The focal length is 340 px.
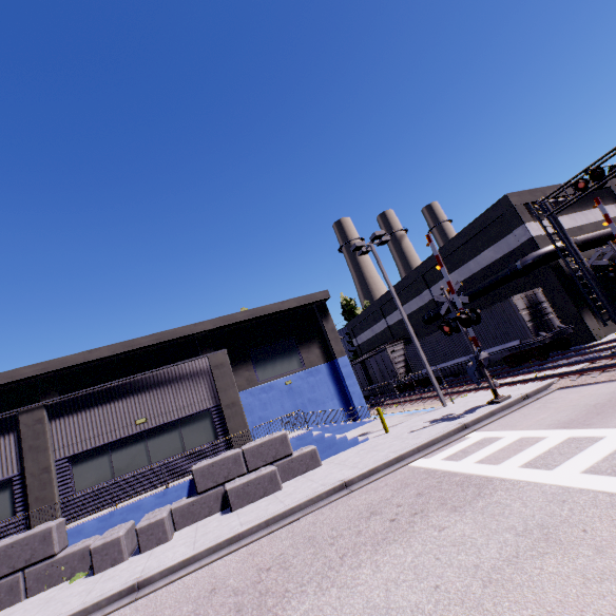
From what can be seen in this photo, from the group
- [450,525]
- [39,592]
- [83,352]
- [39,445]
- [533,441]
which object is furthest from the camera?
[83,352]

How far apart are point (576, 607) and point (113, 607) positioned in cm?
942

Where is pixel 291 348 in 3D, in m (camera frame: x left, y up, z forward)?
(1.34, -3.34, 27.30)

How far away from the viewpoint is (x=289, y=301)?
27481 mm

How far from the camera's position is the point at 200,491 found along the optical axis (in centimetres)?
1274

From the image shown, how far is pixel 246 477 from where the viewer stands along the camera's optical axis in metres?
12.7

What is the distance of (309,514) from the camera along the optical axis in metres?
9.66

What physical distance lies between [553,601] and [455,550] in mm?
1756

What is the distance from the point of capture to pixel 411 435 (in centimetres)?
1375

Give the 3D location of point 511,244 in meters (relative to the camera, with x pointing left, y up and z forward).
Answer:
(-14.46, 4.51, 24.40)

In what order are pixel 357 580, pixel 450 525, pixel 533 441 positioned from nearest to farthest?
1. pixel 357 580
2. pixel 450 525
3. pixel 533 441

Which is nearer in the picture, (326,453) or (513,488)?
(513,488)

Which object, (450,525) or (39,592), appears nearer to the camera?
(450,525)

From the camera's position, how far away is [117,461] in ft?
48.2

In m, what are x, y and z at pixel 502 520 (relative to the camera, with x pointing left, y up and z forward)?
(-3.27, -3.58, 5.81)

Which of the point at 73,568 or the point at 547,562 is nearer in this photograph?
the point at 547,562

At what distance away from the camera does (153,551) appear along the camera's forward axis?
1068 centimetres

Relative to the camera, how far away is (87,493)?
12.7m

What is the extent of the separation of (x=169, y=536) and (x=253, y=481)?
313cm

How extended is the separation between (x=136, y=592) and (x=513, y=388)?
1580 cm

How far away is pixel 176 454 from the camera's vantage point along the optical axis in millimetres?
15396

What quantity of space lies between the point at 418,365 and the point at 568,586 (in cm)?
2669

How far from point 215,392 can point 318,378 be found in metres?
11.7
